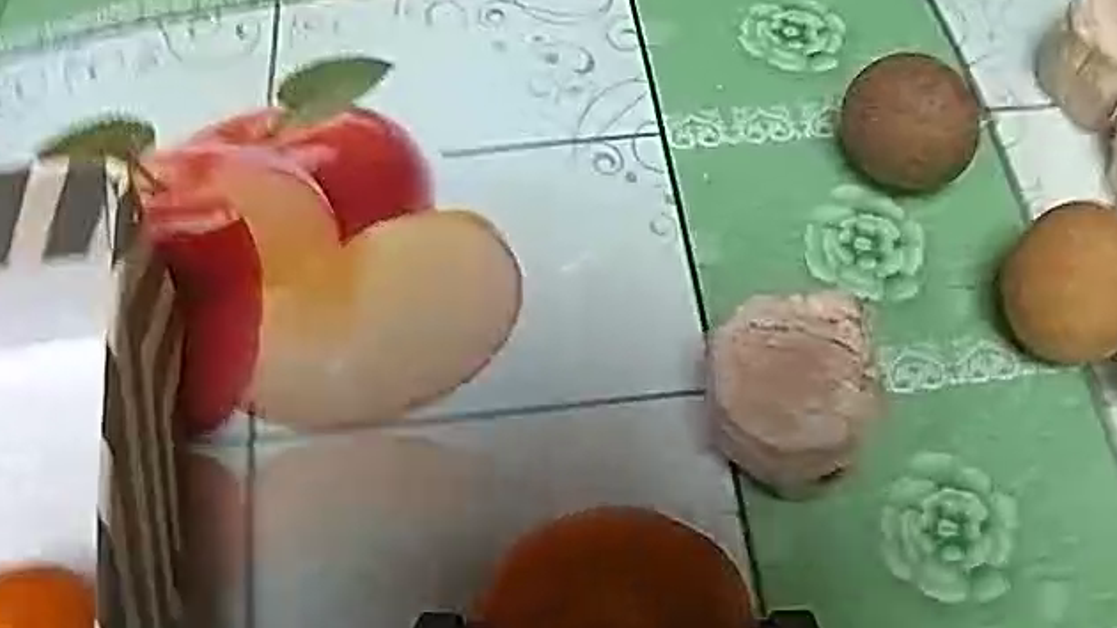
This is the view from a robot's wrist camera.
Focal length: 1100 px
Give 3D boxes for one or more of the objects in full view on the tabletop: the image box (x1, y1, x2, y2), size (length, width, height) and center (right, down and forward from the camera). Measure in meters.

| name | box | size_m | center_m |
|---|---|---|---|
| beige cylindrical chunk | [706, 293, 883, 497] | [0.023, 0.021, 0.019] | [0.030, 0.012, 0.141] |

